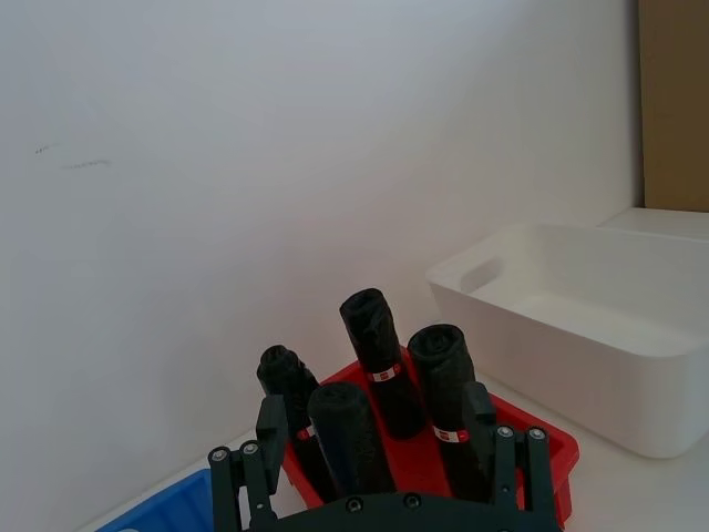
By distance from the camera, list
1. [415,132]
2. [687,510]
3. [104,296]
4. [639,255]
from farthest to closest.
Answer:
[415,132], [639,255], [104,296], [687,510]

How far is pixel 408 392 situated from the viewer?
431 mm

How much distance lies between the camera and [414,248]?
617mm

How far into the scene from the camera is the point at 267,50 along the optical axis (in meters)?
0.48

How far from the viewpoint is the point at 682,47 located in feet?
2.19

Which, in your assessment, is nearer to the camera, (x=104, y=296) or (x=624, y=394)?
(x=624, y=394)

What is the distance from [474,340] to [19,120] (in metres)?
0.50

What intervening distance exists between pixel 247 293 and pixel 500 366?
29.6 cm

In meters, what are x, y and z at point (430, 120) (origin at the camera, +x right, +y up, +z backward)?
(0.100, 0.189, -0.589)

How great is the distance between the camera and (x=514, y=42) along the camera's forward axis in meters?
0.63

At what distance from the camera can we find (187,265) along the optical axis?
0.47 m

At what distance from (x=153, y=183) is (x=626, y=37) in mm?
795

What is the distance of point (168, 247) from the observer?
46.3 centimetres

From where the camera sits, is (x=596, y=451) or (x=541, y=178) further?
(x=541, y=178)

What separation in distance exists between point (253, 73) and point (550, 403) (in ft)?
1.51

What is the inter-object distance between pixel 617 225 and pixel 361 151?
0.52 m

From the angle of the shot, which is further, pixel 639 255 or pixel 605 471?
pixel 639 255

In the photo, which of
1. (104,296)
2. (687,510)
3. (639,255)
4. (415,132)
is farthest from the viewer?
(415,132)

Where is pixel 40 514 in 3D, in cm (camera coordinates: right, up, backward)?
(-32.5, -26.2, -44.6)

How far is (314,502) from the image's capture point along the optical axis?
0.33 metres

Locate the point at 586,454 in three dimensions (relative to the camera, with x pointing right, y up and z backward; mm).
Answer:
(200, -169, -376)

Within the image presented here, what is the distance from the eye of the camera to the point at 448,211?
2.072 ft

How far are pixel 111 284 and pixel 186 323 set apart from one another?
0.09m
